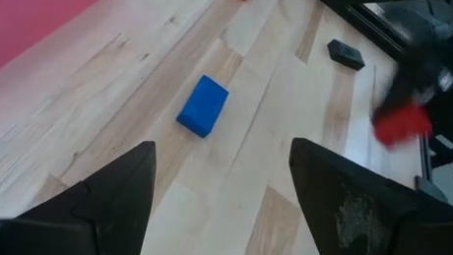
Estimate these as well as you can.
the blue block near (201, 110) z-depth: 32.5 cm
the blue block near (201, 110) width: 3.5 cm
